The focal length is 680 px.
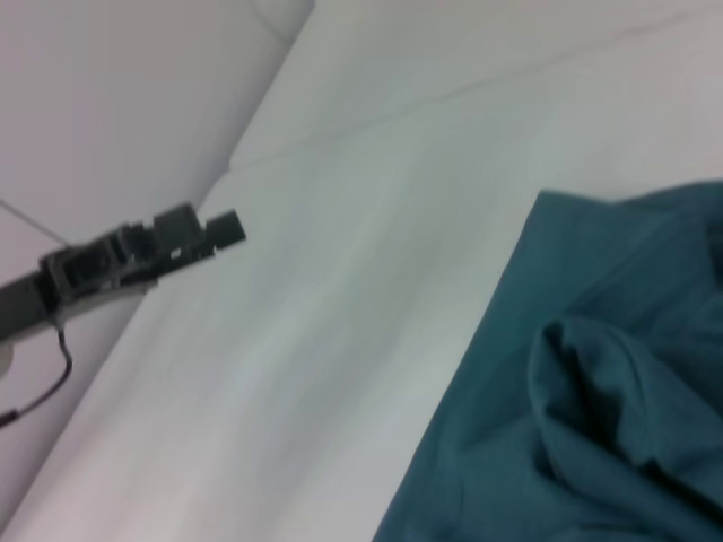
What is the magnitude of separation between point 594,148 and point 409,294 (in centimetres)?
13.6

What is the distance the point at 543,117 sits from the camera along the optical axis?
42.7 cm

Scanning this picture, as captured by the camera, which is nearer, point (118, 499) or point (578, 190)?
point (578, 190)

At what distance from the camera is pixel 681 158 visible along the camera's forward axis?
328 millimetres

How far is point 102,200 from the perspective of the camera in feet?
2.821

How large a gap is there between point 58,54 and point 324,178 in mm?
427

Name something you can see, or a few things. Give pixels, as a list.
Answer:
- shirt [588, 453]

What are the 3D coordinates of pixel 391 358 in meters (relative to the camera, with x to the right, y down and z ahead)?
(0.014, 0.049, 0.401)

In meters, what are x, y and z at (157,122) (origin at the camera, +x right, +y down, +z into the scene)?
(-0.273, -0.198, 0.895)

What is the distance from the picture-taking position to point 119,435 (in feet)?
2.093

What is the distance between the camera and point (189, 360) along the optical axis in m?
0.616

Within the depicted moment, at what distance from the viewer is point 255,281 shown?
60.5 cm

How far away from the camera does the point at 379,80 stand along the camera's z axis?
0.655 metres

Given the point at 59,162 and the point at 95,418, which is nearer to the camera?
the point at 95,418

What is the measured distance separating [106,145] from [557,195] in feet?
2.280

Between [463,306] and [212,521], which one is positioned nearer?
[463,306]

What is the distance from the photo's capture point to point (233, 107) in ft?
3.129

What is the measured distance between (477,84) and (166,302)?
1.381 ft
